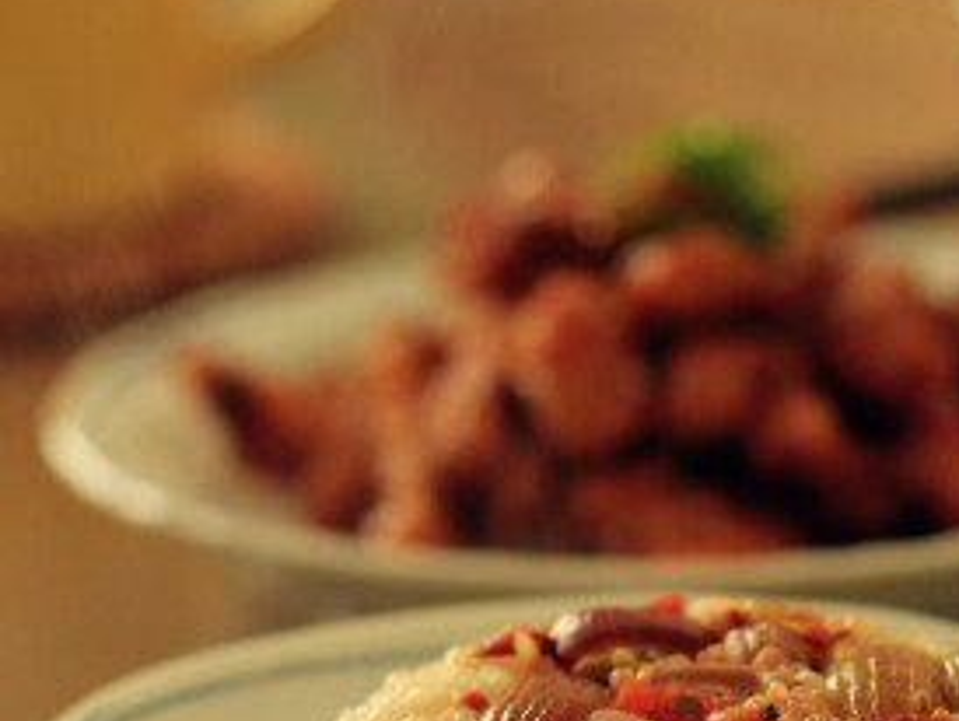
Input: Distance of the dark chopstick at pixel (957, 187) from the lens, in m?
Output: approx. 0.98 meters
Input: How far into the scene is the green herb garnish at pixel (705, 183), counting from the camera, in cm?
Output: approx. 72 centimeters
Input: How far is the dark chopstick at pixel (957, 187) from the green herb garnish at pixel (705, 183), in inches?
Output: approx. 10 inches
